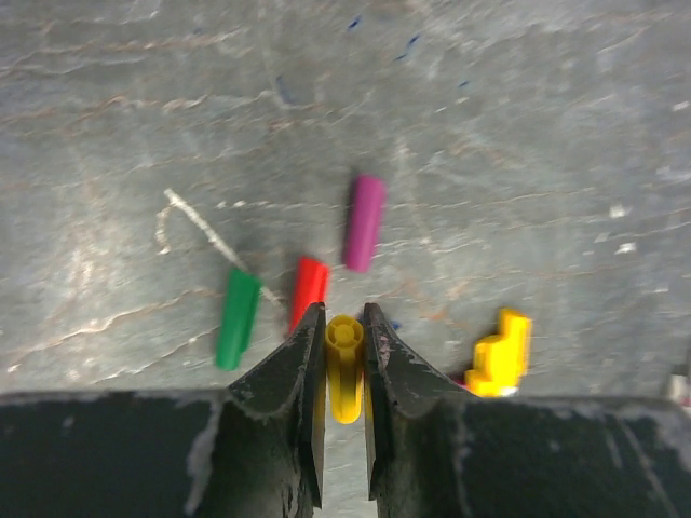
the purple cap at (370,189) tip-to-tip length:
42 mm
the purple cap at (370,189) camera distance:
180 mm
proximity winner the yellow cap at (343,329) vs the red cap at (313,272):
the yellow cap
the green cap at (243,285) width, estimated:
12 mm
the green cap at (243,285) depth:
169 mm
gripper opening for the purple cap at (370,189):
13 mm
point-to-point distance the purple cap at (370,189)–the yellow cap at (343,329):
73 mm
